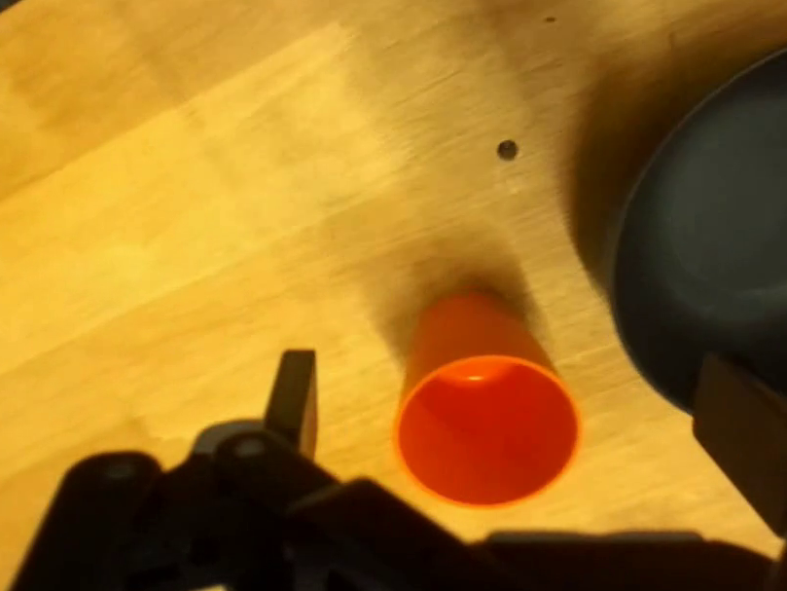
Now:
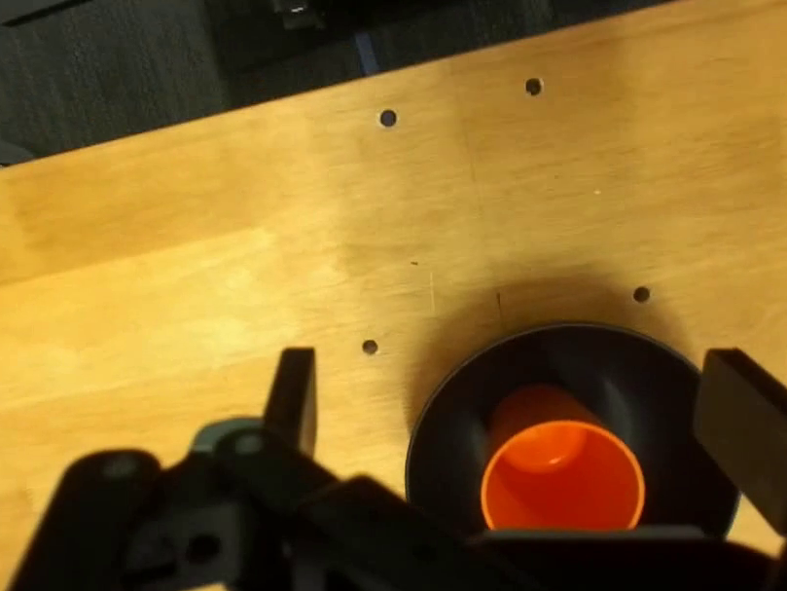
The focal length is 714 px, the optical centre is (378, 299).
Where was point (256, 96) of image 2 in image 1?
out of view
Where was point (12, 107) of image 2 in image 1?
out of view
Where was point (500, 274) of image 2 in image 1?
[671, 3]
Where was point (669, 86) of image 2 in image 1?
out of view
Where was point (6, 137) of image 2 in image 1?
out of view
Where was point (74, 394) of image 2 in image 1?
[156, 297]
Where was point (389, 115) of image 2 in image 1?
out of view
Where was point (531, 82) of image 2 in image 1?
out of view
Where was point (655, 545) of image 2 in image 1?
on the gripper
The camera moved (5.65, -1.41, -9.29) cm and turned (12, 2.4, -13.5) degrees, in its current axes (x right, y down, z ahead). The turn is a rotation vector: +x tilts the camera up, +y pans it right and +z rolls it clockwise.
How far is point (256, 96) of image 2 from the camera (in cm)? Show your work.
In image 1: out of view, so can't triangulate
Estimated depth ≈ 114.8 cm
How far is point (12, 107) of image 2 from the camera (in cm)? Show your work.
In image 1: out of view, so can't triangulate
Estimated depth ≈ 119.2 cm
